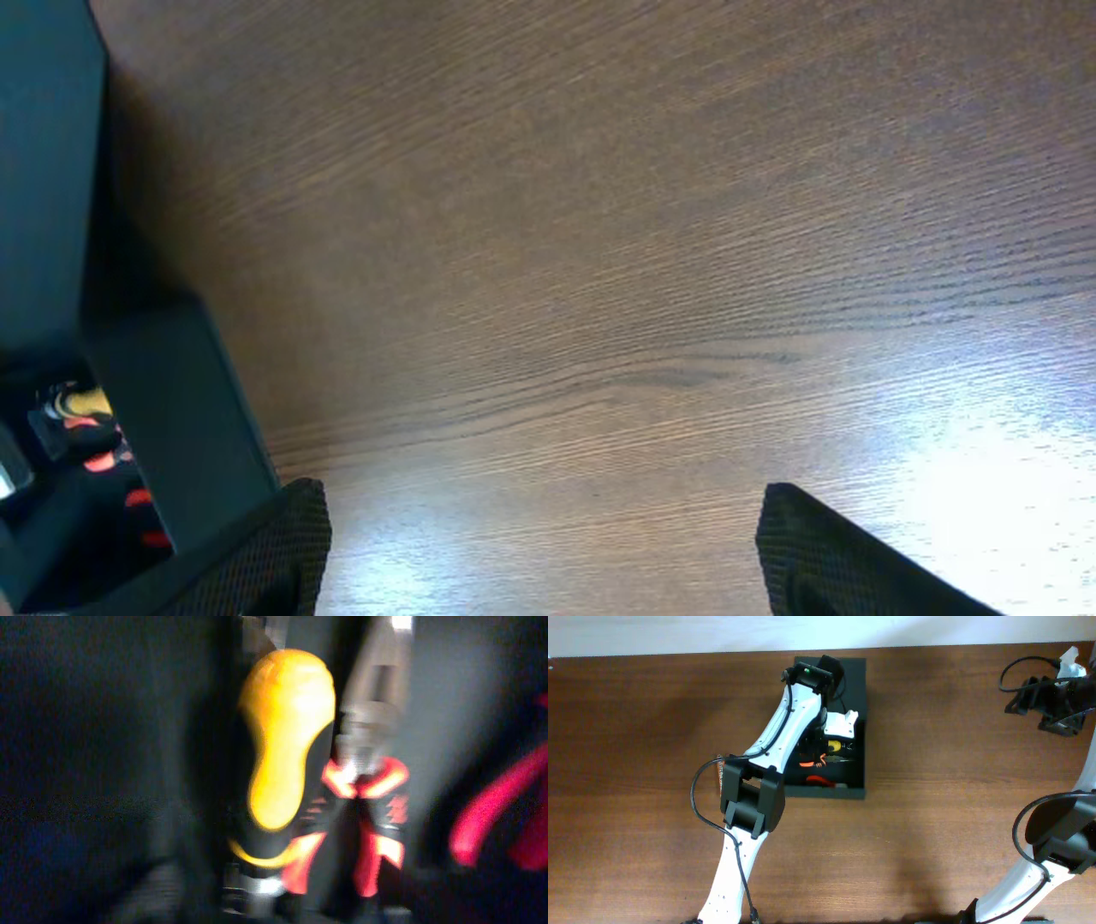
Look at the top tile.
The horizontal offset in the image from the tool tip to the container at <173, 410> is 23 cm left.
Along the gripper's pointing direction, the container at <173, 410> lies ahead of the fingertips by 21 cm.
